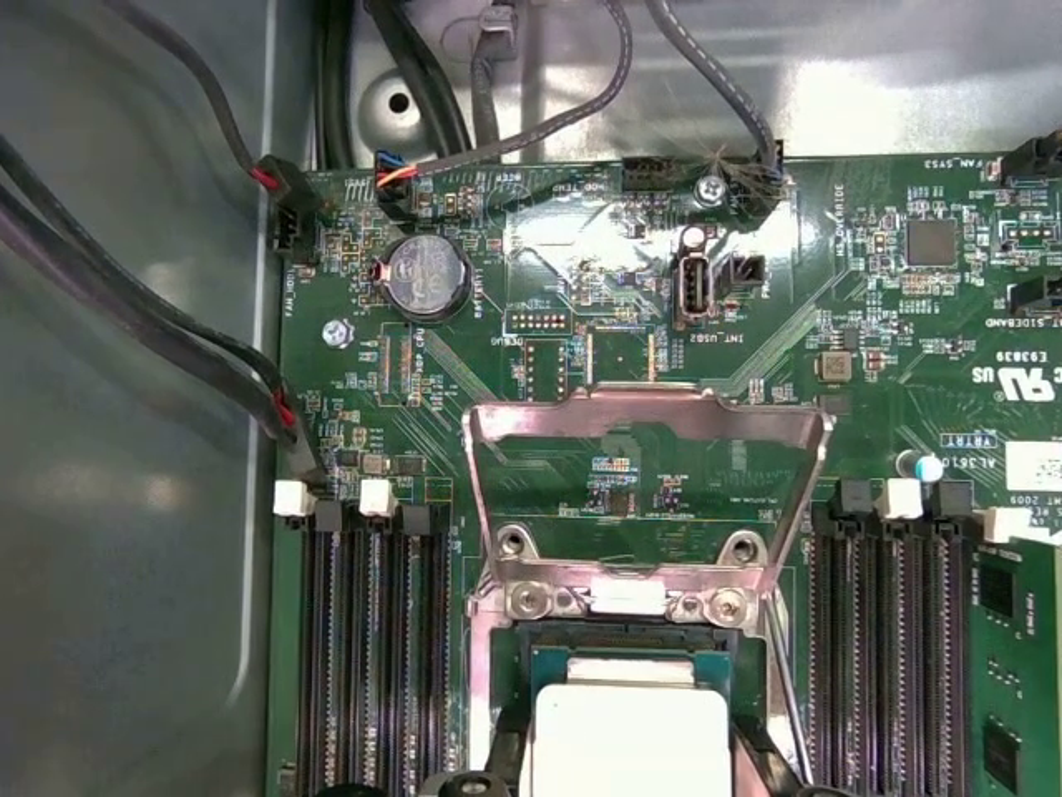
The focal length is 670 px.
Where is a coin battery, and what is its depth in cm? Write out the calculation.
Position in the image: (422, 274)
Edge pixels: (393, 243), (459, 309)
Size in the image = √((459 − 393)² + (309 − 243)²) = 93 px
Physical size ≈ 2.3 cm
Depth = focal length × physical size ÷ size in the image = 670 × 2.3 ÷ 93 = 16.6 cm
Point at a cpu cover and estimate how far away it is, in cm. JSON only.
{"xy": [631, 739], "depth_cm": 12.7}
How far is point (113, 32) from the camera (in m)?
0.116
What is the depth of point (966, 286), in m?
0.155
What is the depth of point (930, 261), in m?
0.156
